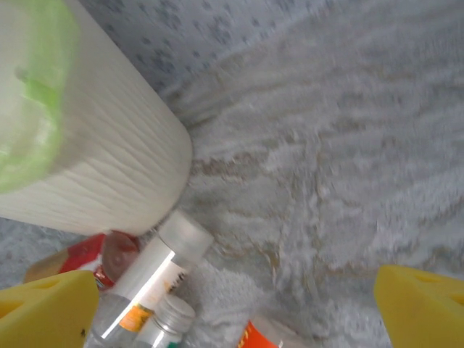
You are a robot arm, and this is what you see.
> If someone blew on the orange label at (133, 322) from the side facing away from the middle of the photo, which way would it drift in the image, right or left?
right
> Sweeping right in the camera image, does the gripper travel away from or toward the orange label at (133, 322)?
away from
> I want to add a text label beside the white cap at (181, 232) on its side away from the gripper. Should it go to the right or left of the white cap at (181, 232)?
left
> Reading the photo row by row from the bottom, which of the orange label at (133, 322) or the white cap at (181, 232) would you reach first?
the orange label
